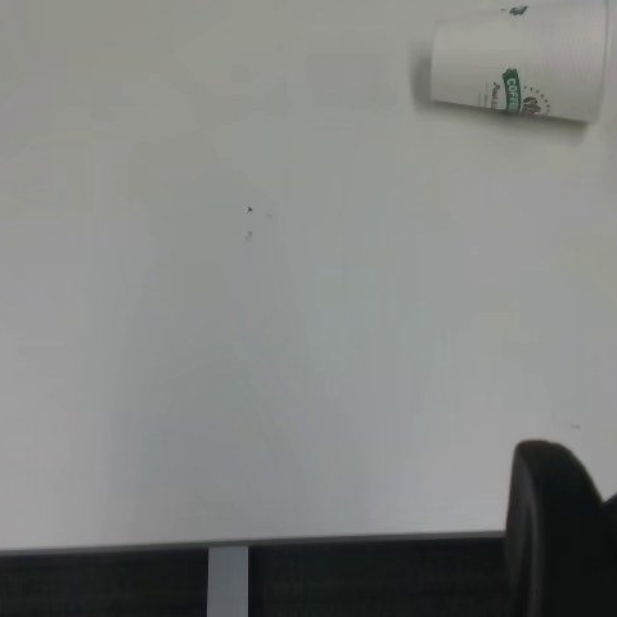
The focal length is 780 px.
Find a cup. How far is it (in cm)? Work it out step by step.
Pixel: (519, 62)
Edge pixels: (431, 61), (604, 61)
Size in the image = 604 - 431 = 173 px
Real size ≈ 11.5 cm
Distance from the camera = focal length · real size / size in the image = 780 · 11.5 / 173 = 51.8 cm
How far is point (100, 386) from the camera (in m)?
0.485
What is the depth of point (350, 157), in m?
0.567
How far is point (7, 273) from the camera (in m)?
0.522
